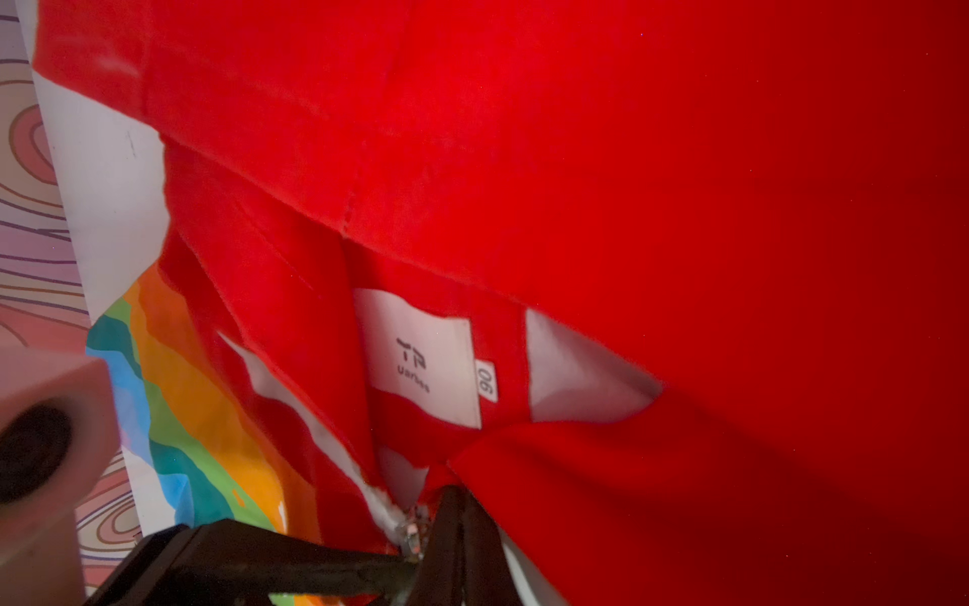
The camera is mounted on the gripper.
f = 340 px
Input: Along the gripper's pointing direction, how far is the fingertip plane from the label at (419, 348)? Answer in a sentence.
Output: To be level with the label at (419, 348), the gripper must still advance 22 mm.
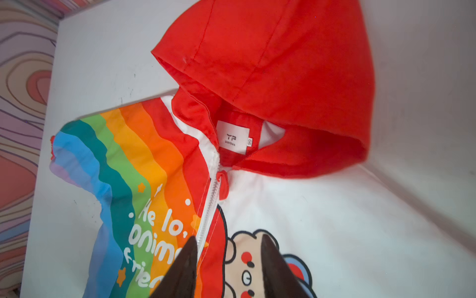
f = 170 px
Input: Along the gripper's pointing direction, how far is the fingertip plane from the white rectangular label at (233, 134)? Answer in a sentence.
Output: To be level with the white rectangular label at (233, 134), the gripper must still advance 128 mm.
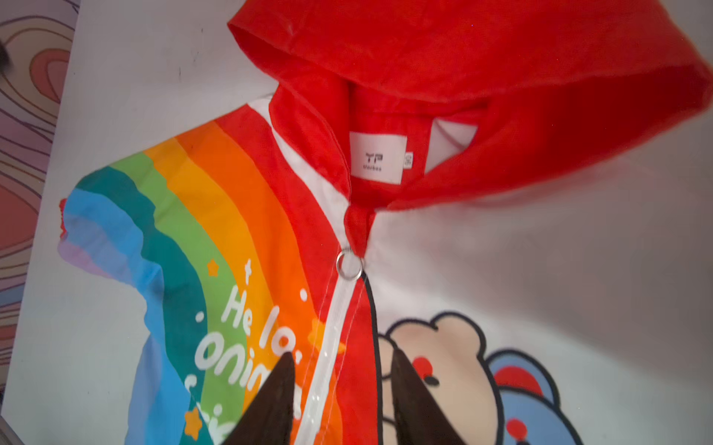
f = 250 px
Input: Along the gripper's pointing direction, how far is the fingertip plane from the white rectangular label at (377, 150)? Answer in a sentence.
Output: To be level with the white rectangular label at (377, 150), the gripper must still advance 125 mm.
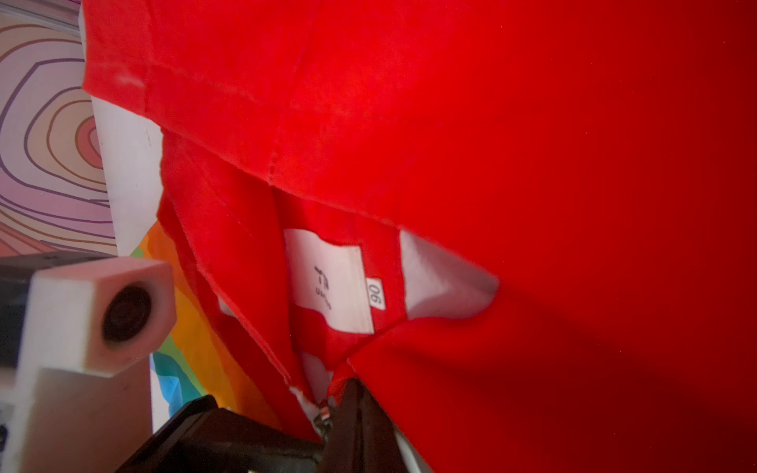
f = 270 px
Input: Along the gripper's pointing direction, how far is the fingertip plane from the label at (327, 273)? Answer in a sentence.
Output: To be level with the label at (327, 273), the gripper must still advance 21 mm.
